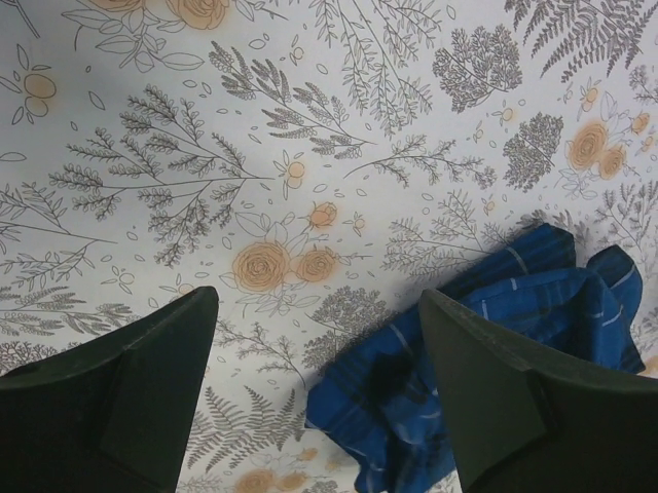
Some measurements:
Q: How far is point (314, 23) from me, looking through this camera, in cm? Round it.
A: Approx. 22 centimetres.
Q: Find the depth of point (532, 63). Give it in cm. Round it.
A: Approx. 28 centimetres.
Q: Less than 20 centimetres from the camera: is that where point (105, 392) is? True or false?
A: True.
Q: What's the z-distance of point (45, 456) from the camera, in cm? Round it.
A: Approx. 6 centimetres.
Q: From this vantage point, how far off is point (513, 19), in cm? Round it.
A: Approx. 26 centimetres.
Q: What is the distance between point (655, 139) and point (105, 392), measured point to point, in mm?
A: Approx. 464 millimetres.
